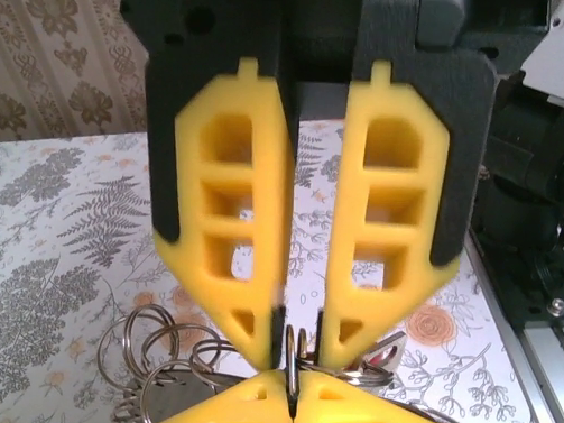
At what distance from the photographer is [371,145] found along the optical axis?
0.090 metres

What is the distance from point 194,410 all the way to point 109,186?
0.510m

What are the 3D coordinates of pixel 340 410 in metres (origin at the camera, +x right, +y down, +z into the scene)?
(0.010, 0.034, 0.072)

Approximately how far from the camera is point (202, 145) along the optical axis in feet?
0.292

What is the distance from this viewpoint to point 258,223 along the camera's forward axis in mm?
88

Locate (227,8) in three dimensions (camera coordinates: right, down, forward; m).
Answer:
(-0.011, -0.040, 0.088)

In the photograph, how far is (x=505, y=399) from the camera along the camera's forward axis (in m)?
0.295

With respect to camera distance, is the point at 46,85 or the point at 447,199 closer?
the point at 447,199

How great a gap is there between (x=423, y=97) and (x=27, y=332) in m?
0.406

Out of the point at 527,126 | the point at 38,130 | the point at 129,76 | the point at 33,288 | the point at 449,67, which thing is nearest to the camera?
the point at 449,67

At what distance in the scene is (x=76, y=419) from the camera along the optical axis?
311 mm

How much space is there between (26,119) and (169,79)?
0.727m

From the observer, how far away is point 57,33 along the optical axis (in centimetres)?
60.6

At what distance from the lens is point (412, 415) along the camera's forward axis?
70 mm

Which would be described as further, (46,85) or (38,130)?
(38,130)

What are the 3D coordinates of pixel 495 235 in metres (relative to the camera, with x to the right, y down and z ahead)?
(0.188, 0.021, 0.382)

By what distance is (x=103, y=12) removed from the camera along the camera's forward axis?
588mm

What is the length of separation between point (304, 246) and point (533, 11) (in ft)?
1.118

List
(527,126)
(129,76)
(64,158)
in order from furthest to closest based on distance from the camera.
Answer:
(129,76), (64,158), (527,126)

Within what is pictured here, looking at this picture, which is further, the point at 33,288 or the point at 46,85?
the point at 46,85

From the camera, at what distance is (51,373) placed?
1.124ft

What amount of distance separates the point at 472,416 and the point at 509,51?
0.268m

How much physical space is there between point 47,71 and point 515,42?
0.690 metres
